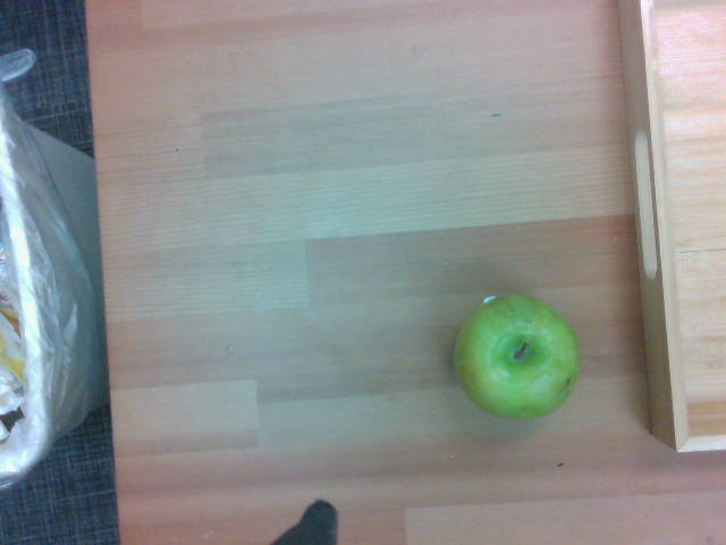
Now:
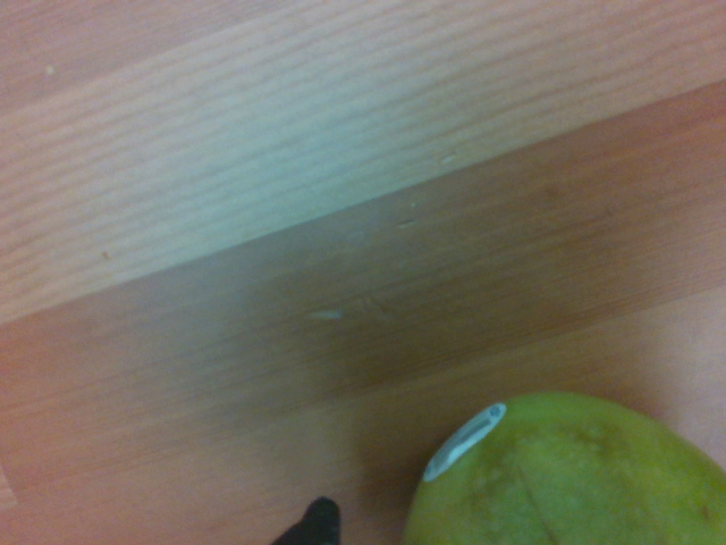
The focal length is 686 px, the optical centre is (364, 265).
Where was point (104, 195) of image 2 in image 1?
[390, 217]
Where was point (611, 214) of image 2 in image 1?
[541, 261]
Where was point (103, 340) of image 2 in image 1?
[376, 261]
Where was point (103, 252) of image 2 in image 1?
[384, 234]
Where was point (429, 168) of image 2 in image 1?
[490, 234]
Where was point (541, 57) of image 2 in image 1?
[530, 211]
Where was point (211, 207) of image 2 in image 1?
[421, 228]
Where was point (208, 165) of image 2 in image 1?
[424, 216]
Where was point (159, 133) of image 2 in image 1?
[412, 203]
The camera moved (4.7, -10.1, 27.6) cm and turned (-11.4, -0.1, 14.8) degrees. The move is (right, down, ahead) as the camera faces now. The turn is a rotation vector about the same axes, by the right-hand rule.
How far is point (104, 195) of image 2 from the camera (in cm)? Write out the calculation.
Match in image 1: (390, 217)
Lens distortion: small
Without the rotation = (390, 217) rotated by (11.4, 0.1, -14.8) degrees = (361, 72)
Parallax in x = 361 - 104 = 257 px
Pixels from centre = 361 - 364 = -3 px
Depth = (focal length · move right - pixels from centre · move ahead) / parallax = (686 · 4.7 - (-3) · 27.6) / 257 = (3224.2 - (-82.8)) / 257 = 3307 / 257 = 12.9 cm
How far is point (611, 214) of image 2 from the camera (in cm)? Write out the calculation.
Match in image 1: (541, 261)
Lens distortion: small
Without the rotation = (541, 261) rotated by (11.4, 0.1, -14.8) degrees = (522, 77)
Parallax in y = 77 - 214 = -137 px
Pixels from centre = 77 - 265 = -188 px
Depth = (focal length · move down - pixels from centre · move ahead) / parallax = (686 · (-10.1) - (-188) · 27.6) / (-137) = (-6928.6 - (-5188.8)) / (-137) = -1739.8 / (-137) = 12.7 cm
